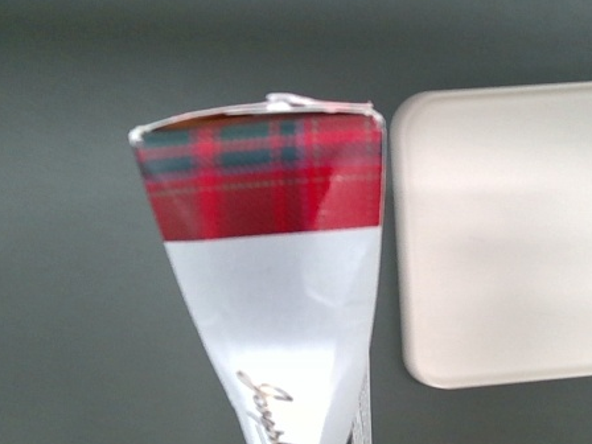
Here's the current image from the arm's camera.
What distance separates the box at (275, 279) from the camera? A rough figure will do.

The distance from the camera to the box at (275, 279) is 9 cm.

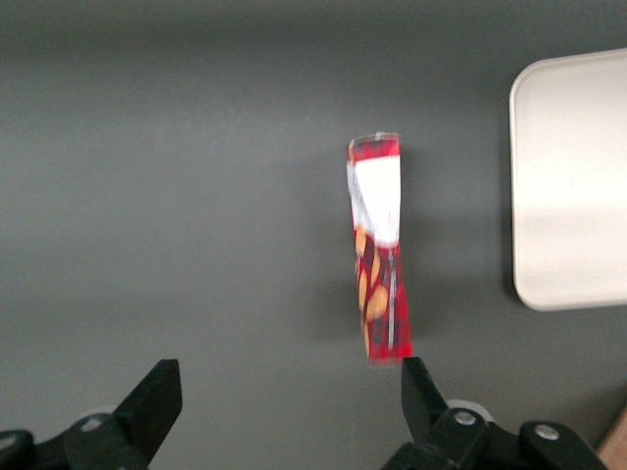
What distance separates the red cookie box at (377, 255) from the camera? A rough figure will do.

The distance from the camera to the red cookie box at (377, 255) is 36 cm.

